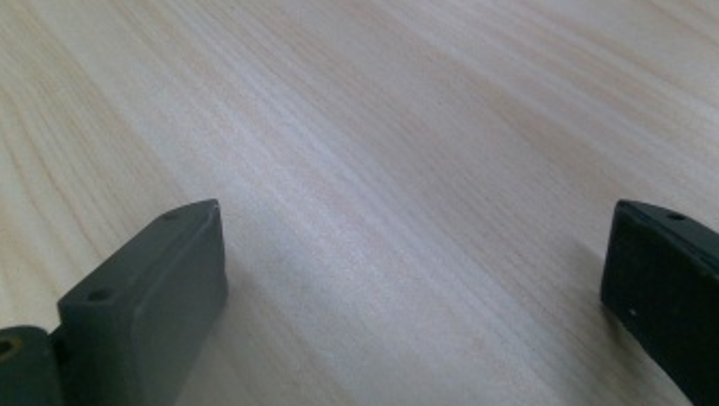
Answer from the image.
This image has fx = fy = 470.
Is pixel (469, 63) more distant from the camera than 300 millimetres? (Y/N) N
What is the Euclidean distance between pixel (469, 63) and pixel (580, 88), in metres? about 0.031 metres
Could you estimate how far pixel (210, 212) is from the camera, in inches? about 3.4 inches
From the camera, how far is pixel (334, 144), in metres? about 0.121 metres
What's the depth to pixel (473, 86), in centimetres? about 12.8 centimetres
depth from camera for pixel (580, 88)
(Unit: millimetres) about 126 millimetres
